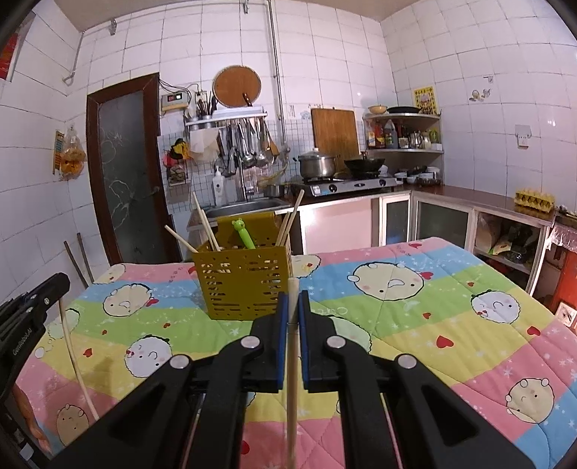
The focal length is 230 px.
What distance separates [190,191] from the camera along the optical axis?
1556mm

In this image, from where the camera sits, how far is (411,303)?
13.29 inches

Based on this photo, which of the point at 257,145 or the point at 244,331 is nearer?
the point at 244,331

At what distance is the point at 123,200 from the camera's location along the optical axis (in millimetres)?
1407

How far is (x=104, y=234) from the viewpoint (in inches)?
54.71

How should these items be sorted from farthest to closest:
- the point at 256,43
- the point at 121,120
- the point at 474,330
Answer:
the point at 256,43, the point at 121,120, the point at 474,330

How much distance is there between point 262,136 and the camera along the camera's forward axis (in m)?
1.588

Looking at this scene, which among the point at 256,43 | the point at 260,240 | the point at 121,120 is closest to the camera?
the point at 260,240

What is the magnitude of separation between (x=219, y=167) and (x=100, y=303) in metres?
1.325

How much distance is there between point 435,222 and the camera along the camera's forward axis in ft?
4.525

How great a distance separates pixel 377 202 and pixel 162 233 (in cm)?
157.5

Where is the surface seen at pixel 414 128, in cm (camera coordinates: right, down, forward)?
(117.3, -99.6, 175.4)

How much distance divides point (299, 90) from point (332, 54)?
0.577 meters

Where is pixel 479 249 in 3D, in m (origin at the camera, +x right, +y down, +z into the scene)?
(1.198, 0.090, 1.078)

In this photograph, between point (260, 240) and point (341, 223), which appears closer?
point (260, 240)

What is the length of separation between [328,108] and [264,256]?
6.048 ft

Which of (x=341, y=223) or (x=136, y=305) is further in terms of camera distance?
(x=341, y=223)

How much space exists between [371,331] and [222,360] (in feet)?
0.973

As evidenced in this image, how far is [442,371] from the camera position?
0.647ft

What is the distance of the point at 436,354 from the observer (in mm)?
225

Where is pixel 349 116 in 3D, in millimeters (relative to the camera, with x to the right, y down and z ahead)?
(538, -1052, 1817)

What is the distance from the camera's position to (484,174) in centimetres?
131.0

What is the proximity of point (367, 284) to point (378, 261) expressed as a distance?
0.094 metres
